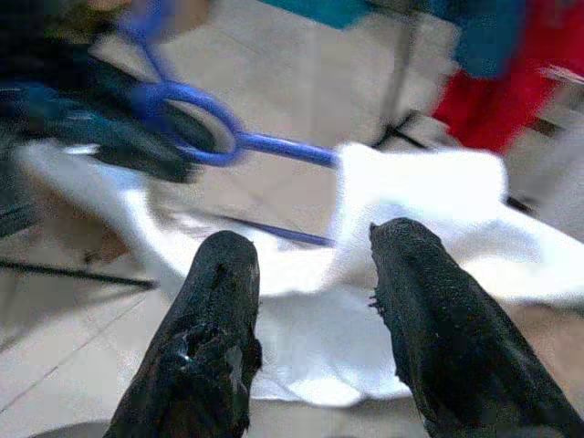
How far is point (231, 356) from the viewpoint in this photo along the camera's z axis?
61 mm

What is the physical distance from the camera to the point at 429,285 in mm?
68

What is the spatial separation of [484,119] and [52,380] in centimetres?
117.3

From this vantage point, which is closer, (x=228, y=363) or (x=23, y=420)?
(x=228, y=363)

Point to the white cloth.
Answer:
(410, 200)

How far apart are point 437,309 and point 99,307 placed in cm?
103.5

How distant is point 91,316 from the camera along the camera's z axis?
0.918 metres

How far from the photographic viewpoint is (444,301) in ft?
0.209

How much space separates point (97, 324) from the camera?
2.968 ft

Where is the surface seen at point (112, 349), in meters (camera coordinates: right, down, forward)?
(-0.438, 0.328, 0.866)

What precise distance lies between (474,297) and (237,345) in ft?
0.137

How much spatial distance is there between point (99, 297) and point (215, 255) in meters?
1.009

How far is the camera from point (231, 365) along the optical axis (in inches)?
2.37

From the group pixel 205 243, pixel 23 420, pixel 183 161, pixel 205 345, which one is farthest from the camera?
pixel 23 420

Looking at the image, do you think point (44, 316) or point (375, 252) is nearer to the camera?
point (375, 252)

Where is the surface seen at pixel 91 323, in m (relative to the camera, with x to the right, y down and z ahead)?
(-0.513, 0.278, 0.910)

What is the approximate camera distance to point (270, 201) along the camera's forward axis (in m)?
1.038

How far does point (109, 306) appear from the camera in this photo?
3.028 ft
